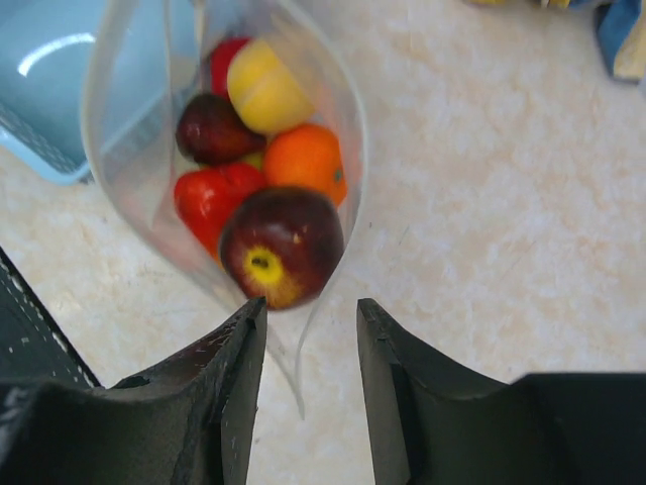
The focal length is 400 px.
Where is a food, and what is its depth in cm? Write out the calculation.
Location: (281, 243)
Edge pixels: (232, 215), (331, 272)
Apparent span = √((331 - 232)² + (272 - 215)²) = 114 px
True span ≈ 6.4 cm
Distance from the camera = focal length × true span / apparent span = 400 × 6.4 / 114 = 22.5 cm
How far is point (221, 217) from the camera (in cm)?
26.9
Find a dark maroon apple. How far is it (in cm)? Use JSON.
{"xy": [212, 135], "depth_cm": 30.6}
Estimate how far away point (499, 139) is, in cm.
45.4
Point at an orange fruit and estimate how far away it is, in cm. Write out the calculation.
Location: (304, 156)
Edge pixels: (268, 147), (342, 170)
Apparent span = √((342 - 268)² + (170 - 147)²) = 77 px
True span ≈ 5.8 cm
Distance from the camera = focal length × true span / apparent span = 400 × 5.8 / 77 = 30.1 cm
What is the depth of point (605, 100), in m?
0.48
